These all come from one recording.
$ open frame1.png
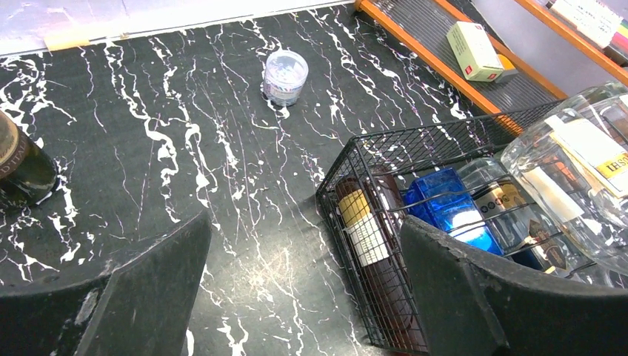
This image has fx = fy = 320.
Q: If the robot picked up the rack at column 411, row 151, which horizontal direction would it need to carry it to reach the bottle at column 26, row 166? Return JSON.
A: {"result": "left"}
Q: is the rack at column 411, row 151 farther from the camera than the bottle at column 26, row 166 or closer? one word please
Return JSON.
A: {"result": "farther"}
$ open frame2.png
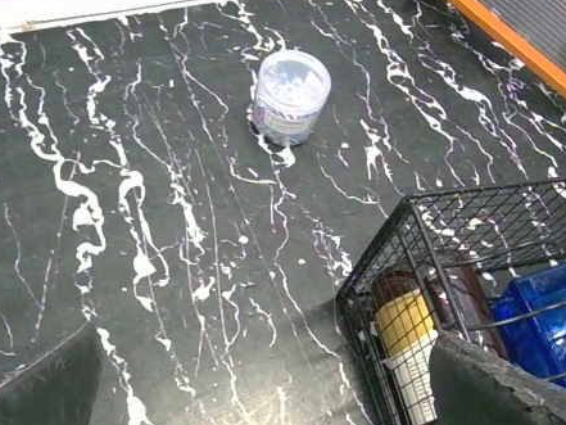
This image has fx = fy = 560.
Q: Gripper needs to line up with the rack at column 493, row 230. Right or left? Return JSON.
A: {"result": "right"}
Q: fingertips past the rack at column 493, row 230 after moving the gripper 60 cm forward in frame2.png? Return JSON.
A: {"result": true}
